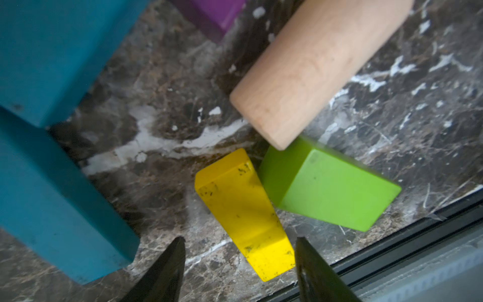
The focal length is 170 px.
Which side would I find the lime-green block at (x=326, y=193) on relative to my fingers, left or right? Pretty sure it's right.
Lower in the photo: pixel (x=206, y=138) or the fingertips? In the photo, the fingertips appear lower than pixel (x=206, y=138).
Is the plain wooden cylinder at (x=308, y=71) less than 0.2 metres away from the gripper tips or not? yes
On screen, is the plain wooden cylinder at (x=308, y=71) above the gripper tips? Yes.
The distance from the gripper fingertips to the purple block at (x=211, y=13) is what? roughly 9.9 centimetres
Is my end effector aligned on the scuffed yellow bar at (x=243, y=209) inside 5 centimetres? yes
